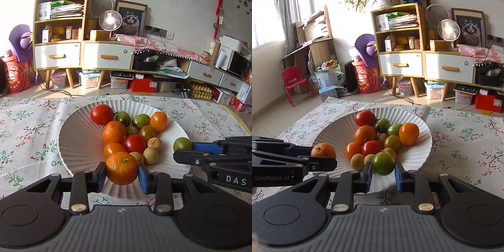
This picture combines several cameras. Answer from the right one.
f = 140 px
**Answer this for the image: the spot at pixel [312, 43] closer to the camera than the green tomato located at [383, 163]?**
no

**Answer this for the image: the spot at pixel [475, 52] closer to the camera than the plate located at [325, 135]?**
no

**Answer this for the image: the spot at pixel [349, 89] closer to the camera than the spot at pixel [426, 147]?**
no

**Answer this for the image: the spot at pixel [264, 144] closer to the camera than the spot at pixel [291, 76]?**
yes

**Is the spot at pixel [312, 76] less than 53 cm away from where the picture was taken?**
no

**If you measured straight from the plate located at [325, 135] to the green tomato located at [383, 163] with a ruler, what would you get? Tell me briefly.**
That's roughly 13.0 cm.

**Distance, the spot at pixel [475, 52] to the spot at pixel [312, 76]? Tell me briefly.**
I'd say 135.9 cm.

